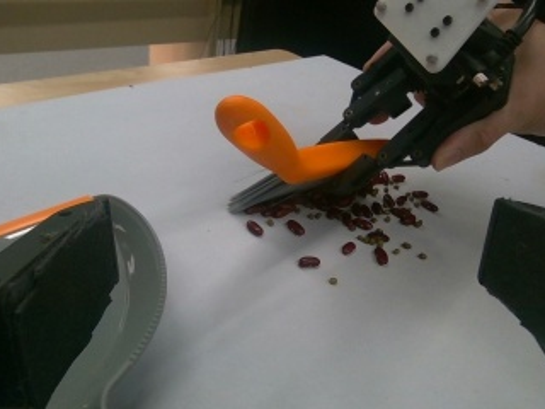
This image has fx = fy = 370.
Q: Which one's nearer, pixel (285,60) or pixel (334,150)?
A: pixel (334,150)
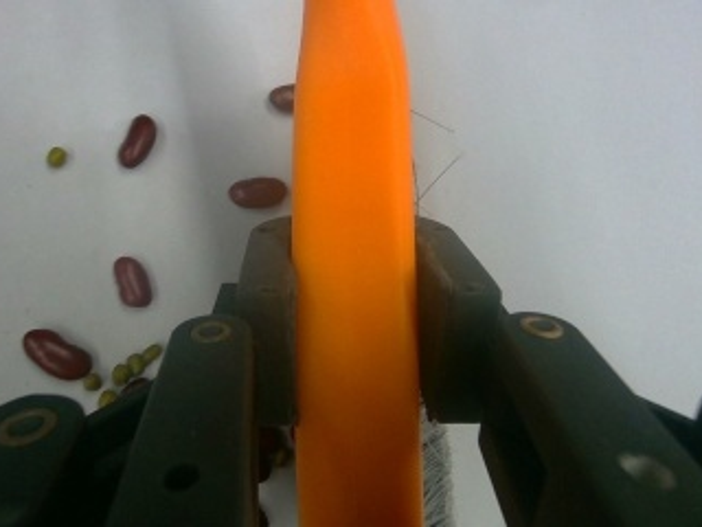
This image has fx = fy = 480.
Q: Which one's nearer, pixel (637,339) or pixel (393,383)?
A: pixel (393,383)
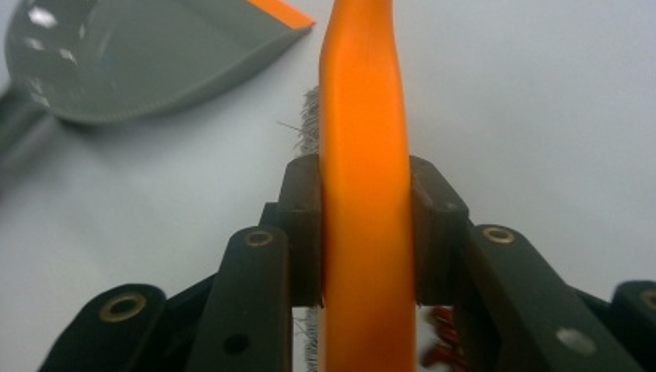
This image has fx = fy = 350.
Q: Which one's nearer, pixel (140,127) or pixel (517,100)?
A: pixel (517,100)
